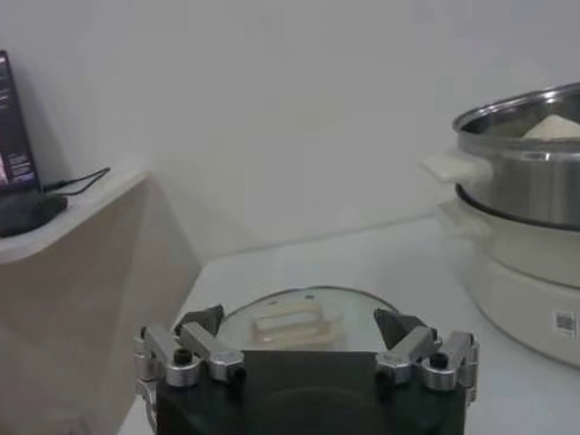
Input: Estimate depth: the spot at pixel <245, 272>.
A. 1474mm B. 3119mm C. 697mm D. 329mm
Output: C
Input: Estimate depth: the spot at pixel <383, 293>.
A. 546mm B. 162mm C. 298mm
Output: A
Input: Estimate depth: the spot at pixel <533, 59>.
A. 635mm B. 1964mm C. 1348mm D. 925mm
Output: A
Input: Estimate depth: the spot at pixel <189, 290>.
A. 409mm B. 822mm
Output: B
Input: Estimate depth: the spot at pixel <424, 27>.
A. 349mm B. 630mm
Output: B
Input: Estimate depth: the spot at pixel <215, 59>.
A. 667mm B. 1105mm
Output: A
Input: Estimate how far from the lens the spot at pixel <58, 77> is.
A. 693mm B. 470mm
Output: A
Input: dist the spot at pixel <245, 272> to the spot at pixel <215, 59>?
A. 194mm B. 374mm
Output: B
